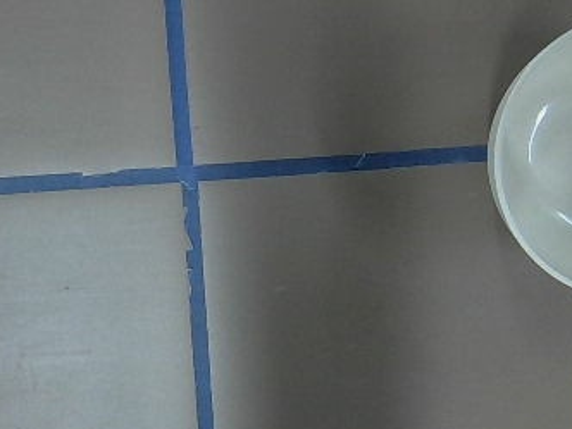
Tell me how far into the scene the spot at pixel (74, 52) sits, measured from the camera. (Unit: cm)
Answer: 46.4 centimetres
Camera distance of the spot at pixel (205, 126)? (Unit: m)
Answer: 0.476 metres
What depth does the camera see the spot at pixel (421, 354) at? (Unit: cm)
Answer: 50.4 centimetres
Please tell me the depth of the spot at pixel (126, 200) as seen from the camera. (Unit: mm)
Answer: 478 millimetres
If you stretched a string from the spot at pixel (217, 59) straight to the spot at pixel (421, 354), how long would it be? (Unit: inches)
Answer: 8.7 inches
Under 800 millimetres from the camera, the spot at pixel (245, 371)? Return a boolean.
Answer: true
